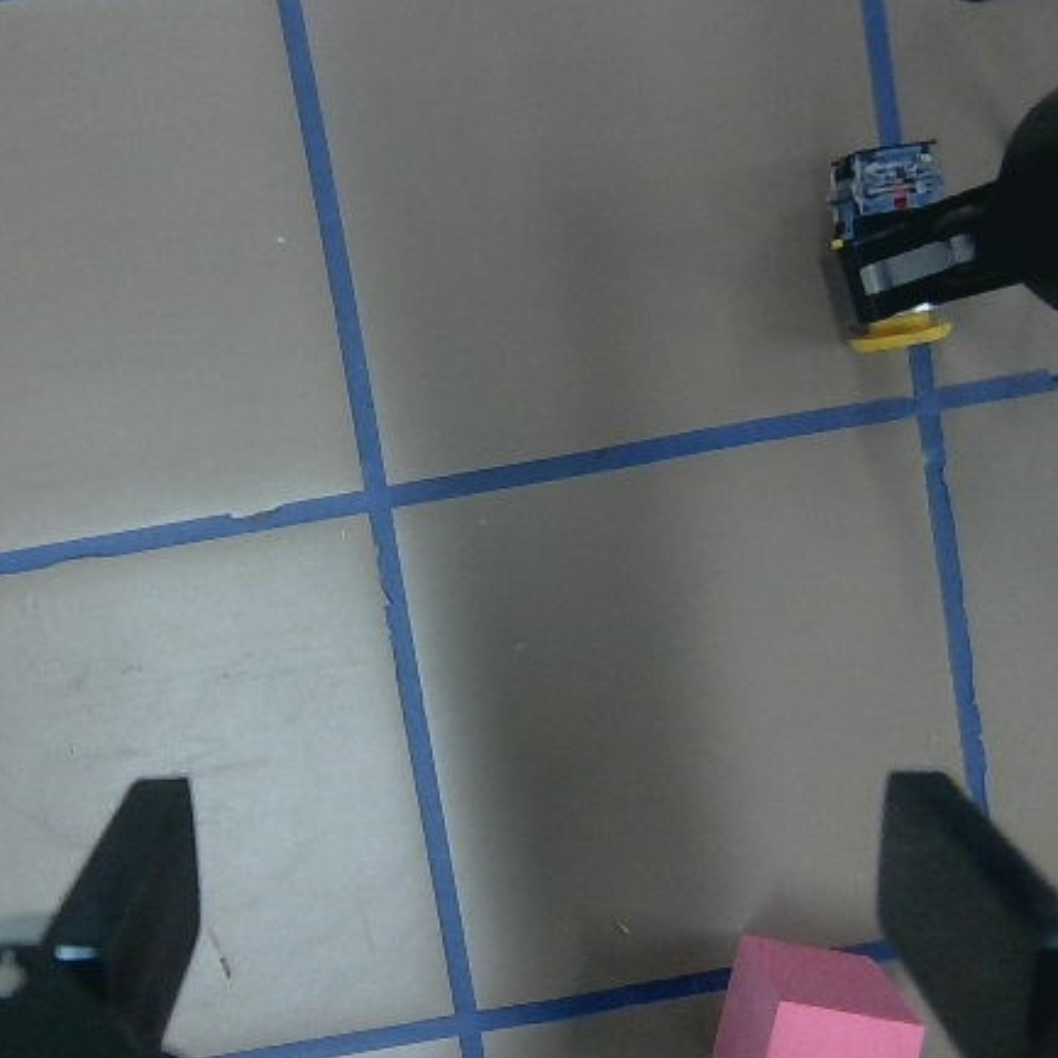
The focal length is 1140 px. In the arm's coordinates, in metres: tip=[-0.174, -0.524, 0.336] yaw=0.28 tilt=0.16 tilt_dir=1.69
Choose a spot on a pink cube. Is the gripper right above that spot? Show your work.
Pink cube: at (817, 1037)
Spot straight below the gripper: (481, 571)
Error right in the picture ≈ 0.129 m
Error up in the picture ≈ -0.181 m
Picture right, in the arm's axes = (cos(yaw), sin(yaw)) = (cos(0.28), sin(0.28)) = (0.961, 0.276)
Picture up, in the arm's axes = (-sin(yaw), cos(yaw)) = (-0.276, 0.961)
Move = error right * picture right + error up * picture up = 0.129 * (0.961, 0.276) + (-0.181) * (-0.276, 0.961) = (0.174, -0.138) m
Target = tip + move = (-0.174, -0.524) + (0.174, -0.138) = (0.000, -0.662) m
Length of the move = sqrt(0.174^2 + (-0.138)^2) = 0.222 m
Lined up (within 0.02 m)? 0.222 >= 0.02, so no
